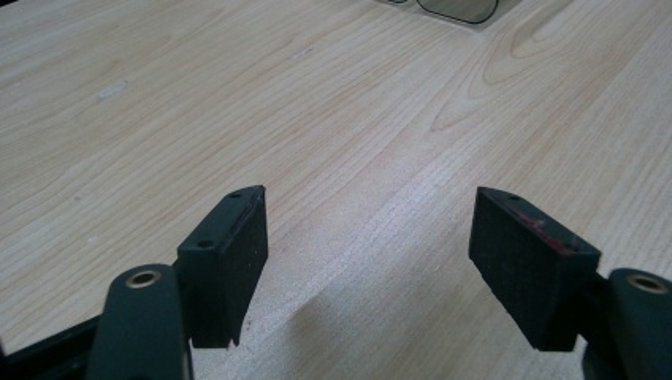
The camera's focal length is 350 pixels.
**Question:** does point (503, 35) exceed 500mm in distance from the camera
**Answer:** no

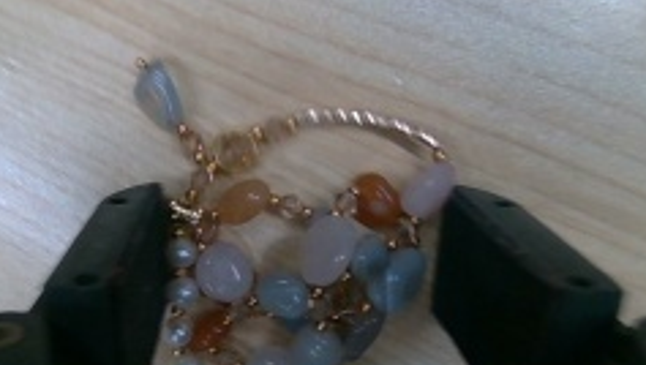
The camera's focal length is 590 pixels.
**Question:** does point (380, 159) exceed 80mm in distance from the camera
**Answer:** yes

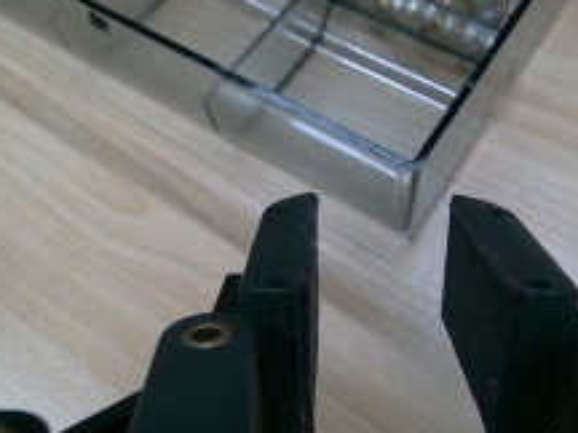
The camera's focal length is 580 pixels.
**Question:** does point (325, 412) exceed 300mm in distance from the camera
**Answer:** no

